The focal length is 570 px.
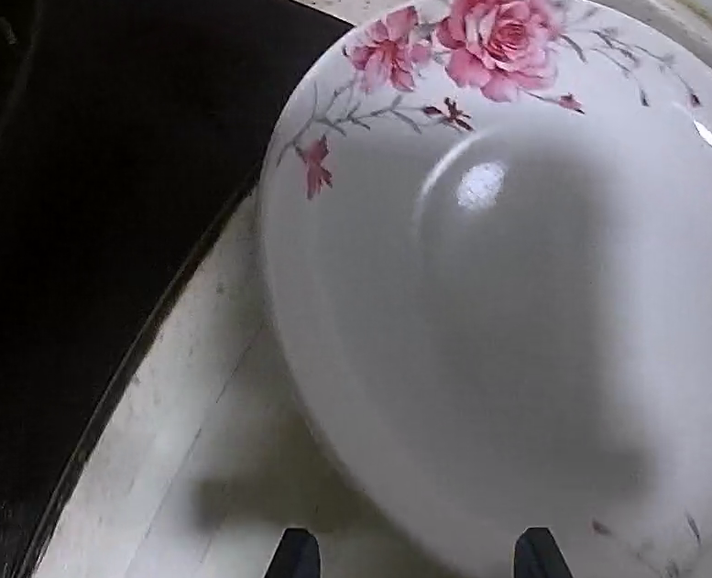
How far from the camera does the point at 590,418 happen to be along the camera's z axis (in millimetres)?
161

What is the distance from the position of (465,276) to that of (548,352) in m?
0.04

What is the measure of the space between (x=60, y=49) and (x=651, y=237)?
0.771 ft

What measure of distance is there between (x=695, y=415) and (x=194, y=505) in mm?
165

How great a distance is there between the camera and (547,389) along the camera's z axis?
0.536ft

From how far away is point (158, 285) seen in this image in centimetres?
16.4

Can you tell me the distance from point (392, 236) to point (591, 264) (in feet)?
0.23

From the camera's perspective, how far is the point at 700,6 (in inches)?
7.62

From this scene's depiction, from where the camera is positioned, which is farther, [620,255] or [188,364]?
[620,255]

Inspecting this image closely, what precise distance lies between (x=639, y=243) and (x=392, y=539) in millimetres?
134

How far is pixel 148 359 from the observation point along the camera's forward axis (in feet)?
0.52

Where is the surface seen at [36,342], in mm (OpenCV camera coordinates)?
(-99, 12, 153)

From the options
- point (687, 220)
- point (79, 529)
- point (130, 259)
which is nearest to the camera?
point (79, 529)

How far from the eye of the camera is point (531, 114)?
0.628 ft

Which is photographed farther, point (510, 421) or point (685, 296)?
point (685, 296)

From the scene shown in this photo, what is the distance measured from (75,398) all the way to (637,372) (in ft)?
0.58

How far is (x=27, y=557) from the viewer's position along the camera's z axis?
0.436 feet

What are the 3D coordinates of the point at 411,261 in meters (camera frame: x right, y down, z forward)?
(0.017, -0.008, 0.170)

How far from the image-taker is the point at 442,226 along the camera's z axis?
176mm

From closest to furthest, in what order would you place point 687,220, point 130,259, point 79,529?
point 79,529, point 130,259, point 687,220

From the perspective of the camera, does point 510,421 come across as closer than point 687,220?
Yes

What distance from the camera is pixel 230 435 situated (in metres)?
0.15

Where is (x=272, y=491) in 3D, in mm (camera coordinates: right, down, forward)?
(-24, 56, 148)
